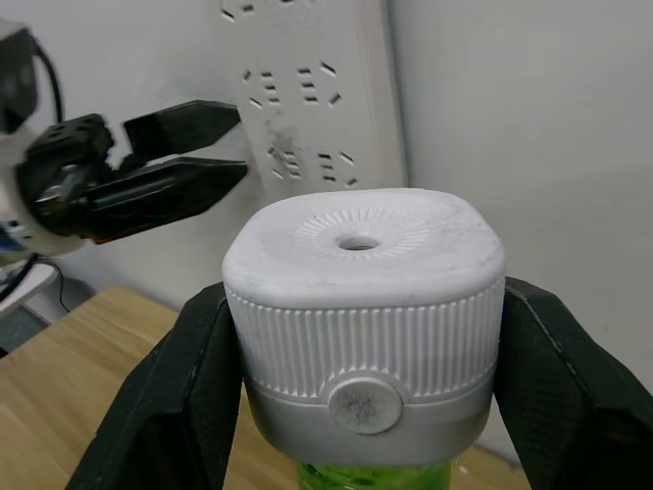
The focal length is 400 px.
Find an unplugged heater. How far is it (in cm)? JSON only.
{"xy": [361, 317], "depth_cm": 6.5}
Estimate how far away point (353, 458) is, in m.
0.075
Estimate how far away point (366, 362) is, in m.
0.067
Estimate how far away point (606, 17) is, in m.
0.138
